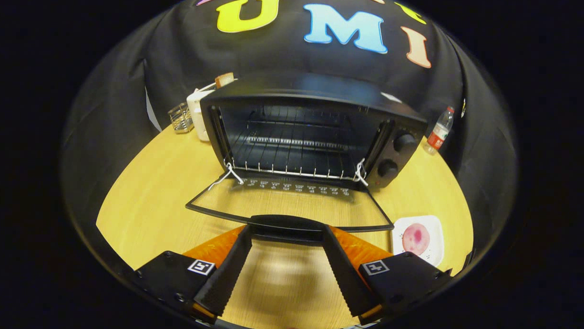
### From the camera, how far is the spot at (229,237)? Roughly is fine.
Estimated at 0.11 m.

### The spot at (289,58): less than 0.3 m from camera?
No.

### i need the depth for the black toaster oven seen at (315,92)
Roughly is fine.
0.19 m.

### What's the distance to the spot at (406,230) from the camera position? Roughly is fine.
About 0.21 m.

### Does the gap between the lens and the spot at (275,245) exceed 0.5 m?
No.

